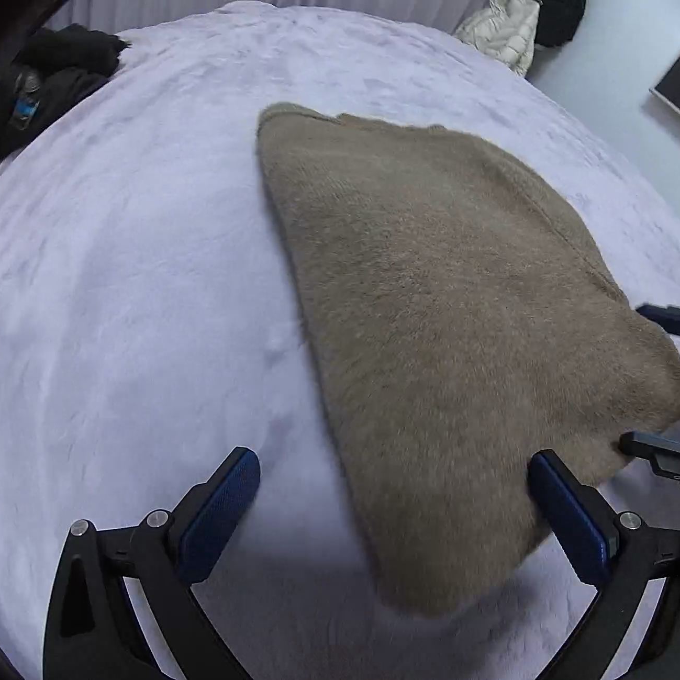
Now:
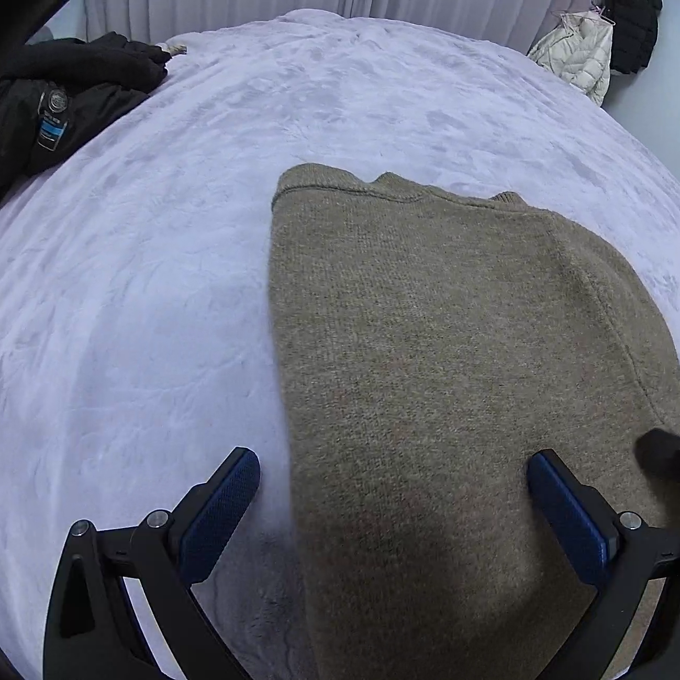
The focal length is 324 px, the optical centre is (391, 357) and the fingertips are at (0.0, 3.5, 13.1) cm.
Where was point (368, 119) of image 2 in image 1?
[314, 84]
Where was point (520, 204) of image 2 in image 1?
[447, 131]
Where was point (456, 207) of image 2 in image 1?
[400, 132]
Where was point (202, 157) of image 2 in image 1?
[179, 113]
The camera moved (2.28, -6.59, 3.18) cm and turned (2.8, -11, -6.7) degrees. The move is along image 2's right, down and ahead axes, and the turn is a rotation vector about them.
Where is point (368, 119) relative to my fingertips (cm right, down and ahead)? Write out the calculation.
Match in image 1: (314, 84)
Lens distortion: too large to triangulate
Depth by eye ~ 23.3 cm
Right of the camera ~ -2.1 cm
Down from the camera ~ -21.4 cm
From the fingertips = (right, down, depth) - fingertips = (-2.1, -21.4, 23.3) - (0.0, 3.5, 13.1) = (-2.1, -24.9, 10.2) cm
Would the fingertips close on that exact spot? no
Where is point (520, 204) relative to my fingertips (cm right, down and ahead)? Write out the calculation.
Match in image 1: (447, 131)
Lens distortion: too large to triangulate
Depth by eye ~ 17.4 cm
Right of the camera ~ 8.0 cm
Down from the camera ~ -9.5 cm
From the fingertips = (right, down, depth) - fingertips = (8.0, -9.5, 17.4) - (0.0, 3.5, 13.1) = (8.0, -13.0, 4.3) cm
Would the fingertips close on that exact spot? no
